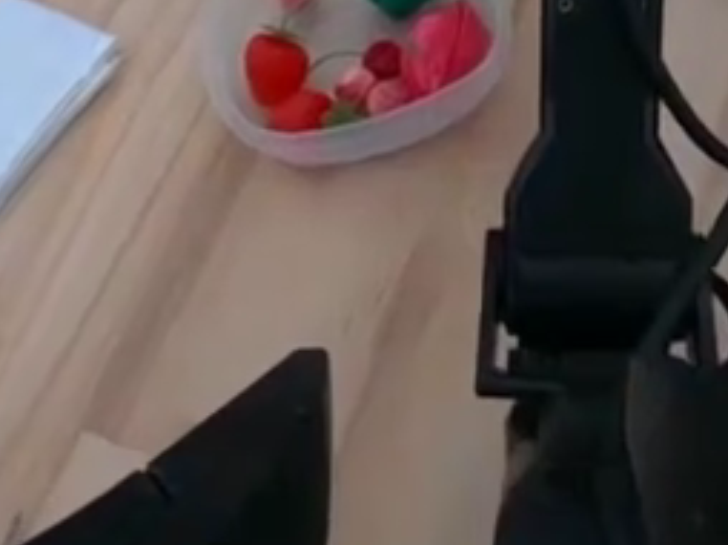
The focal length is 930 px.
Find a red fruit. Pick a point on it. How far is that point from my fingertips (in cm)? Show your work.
Where the fingertips would meet: at (482, 404), depth: about 11.0 cm
Red fruit: at (279, 61), depth: about 53.3 cm
Forward = object depth - fingertip depth = 53.3 - 11.0 = 42.3 cm
Right of the fingertips: about -7.7 cm
Down from the fingertips: about -12.2 cm
Distance = sqrt(forward^2 + right^2 + down^2) = sqrt(42.3^2 + (-7.7)^2 + (-12.2)^2) = 44.7 cm
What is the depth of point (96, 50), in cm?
58.9
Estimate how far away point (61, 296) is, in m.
0.525
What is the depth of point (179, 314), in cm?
51.1
